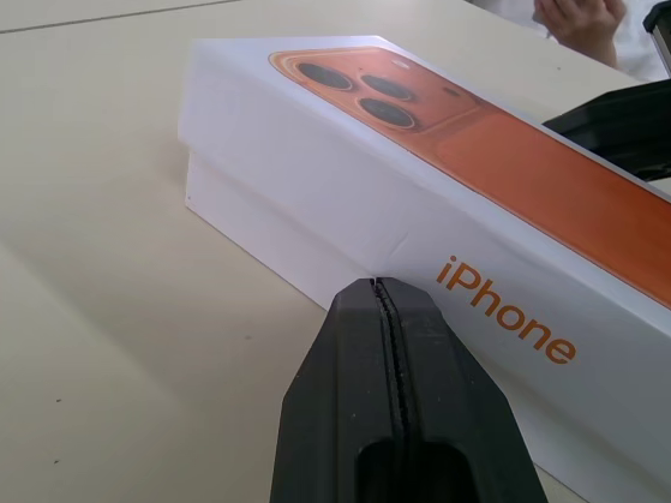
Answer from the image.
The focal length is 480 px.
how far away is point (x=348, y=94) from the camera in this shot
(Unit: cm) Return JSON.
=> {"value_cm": 11.0}
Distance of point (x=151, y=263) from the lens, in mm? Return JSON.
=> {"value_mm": 116}
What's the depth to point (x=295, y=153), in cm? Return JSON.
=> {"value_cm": 10.1}
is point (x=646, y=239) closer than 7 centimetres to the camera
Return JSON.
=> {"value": false}
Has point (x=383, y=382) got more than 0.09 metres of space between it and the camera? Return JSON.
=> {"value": false}
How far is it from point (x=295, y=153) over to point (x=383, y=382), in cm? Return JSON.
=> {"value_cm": 5.6}
